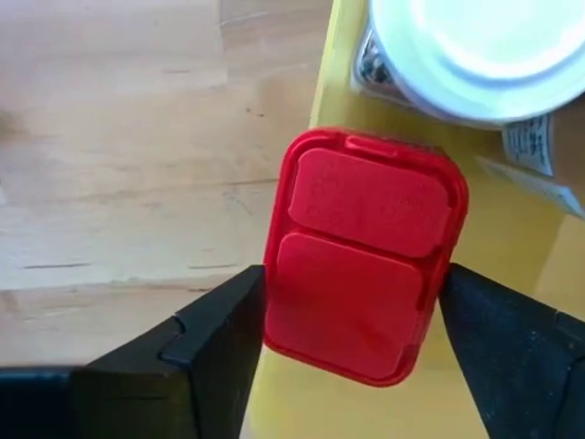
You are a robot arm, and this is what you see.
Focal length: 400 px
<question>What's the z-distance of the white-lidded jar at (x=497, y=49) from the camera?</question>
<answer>Approx. 6.4 centimetres.</answer>
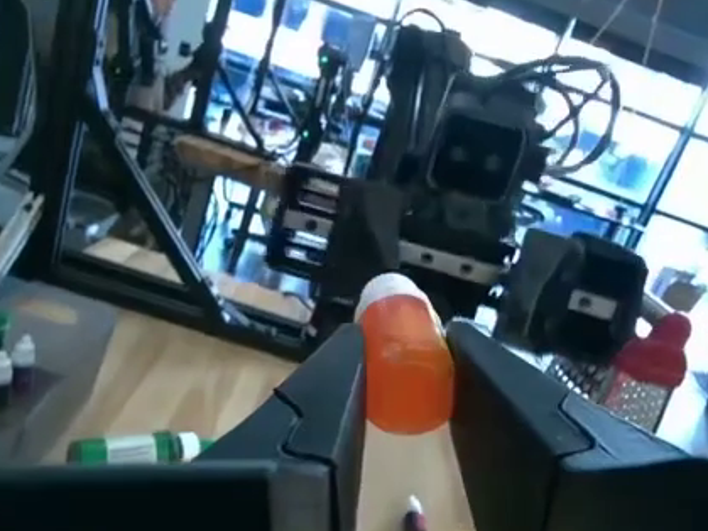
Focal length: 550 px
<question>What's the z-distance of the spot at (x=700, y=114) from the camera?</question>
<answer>Approx. 422.0 centimetres.</answer>
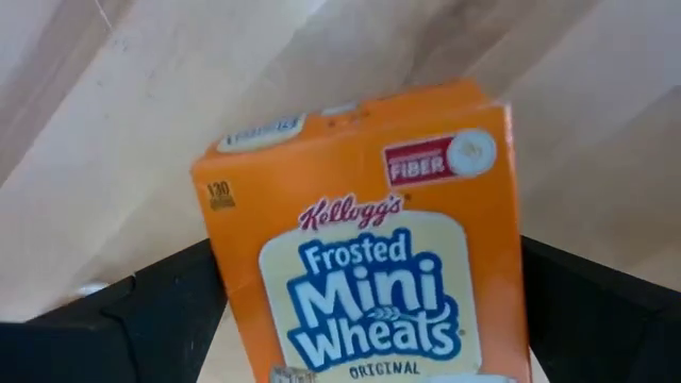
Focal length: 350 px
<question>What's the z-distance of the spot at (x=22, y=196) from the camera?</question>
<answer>Approx. 13.7 centimetres.</answer>
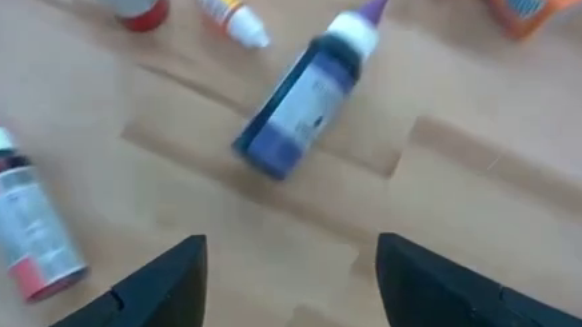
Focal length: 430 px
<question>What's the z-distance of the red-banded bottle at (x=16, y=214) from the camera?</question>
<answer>Approx. 21.3 centimetres.</answer>
